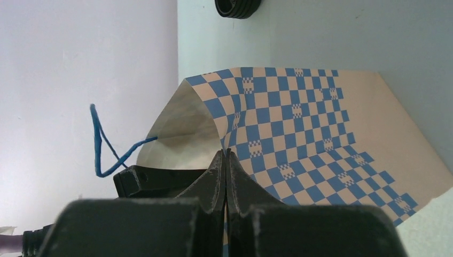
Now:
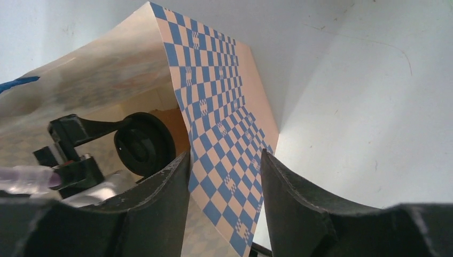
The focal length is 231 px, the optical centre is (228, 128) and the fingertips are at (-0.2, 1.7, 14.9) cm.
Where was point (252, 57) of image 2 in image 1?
[385, 83]
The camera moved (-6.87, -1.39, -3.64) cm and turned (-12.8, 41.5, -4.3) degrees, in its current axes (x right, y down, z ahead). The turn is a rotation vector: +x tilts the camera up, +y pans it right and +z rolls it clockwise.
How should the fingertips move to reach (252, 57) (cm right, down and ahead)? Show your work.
Match in image 1: (385, 83)
Lens distortion: small
With the camera's turn undone = (385, 83) rotated by (12.8, -41.5, 4.3) degrees = (205, 42)
Parallax in x = 205 - 252 = -47 px
Pixels from centre = 205 - 228 = -23 px
Depth = (focal length * move right - pixels from centre * move ahead) / parallax = (231 * (-6.87) - (-23) * (-3.64)) / (-47) = (-1586.97 - 83.72) / (-47) = -1670.69 / (-47) = 35.5 cm
Right of the camera = (x - centre x) * depth / focal length = (252 - 228) * 35.5 / 231 = 3.7 cm
Down from the camera = (y - centre y) * depth / focal length = (57 - 128) * 35.5 / 231 = -10.9 cm
Offset = (right, down, depth) - fingertips = (3.7, -10.9, 35.5) - (-0.2, 1.7, 14.9) = (3.9, -12.6, 20.6) cm
Between the fingers? no
